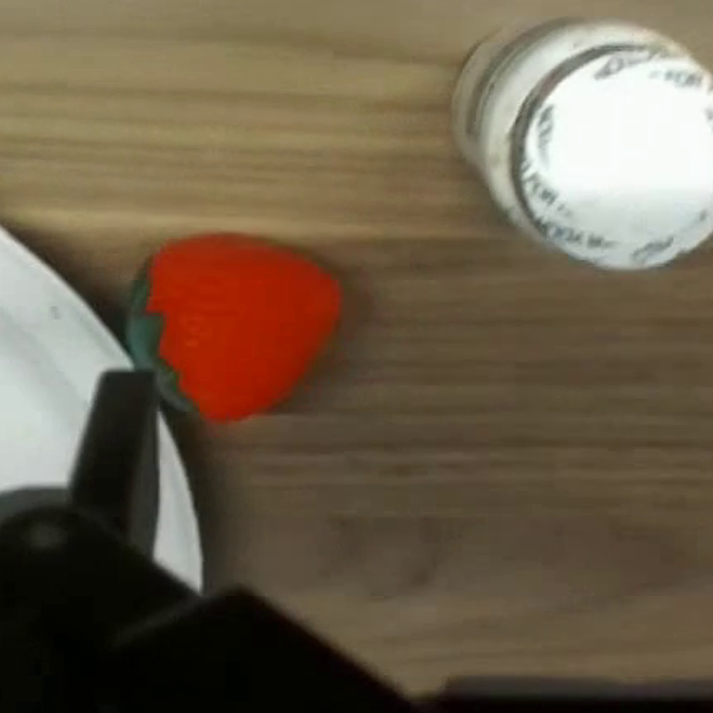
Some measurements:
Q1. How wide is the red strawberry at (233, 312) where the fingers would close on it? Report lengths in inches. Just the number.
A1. 1.7

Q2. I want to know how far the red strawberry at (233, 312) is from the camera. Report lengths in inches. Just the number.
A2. 10.5

